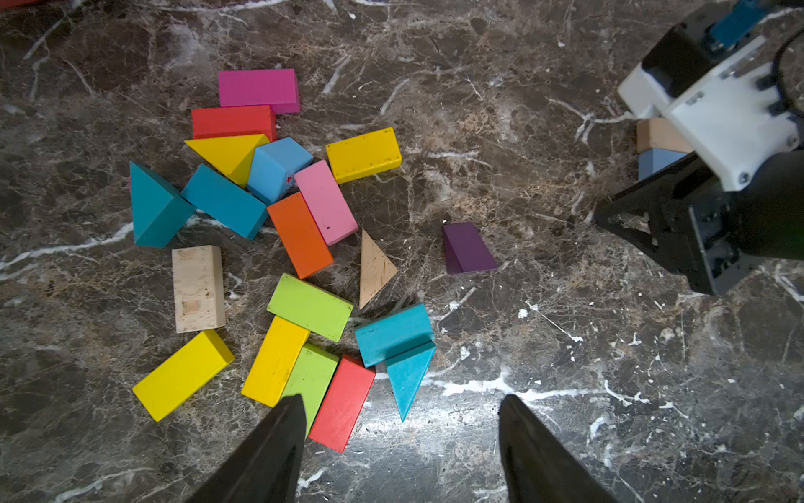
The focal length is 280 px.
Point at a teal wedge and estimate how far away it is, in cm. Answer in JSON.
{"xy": [409, 376], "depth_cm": 20.9}
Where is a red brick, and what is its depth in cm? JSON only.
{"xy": [344, 403], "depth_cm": 21.7}
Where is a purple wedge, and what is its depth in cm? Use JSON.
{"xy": [467, 248], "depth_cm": 22.8}
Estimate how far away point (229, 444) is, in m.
0.22
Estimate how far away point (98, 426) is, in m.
0.21
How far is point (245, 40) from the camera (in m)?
0.25
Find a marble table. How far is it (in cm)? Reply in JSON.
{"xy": [543, 66], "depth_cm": 27.7}
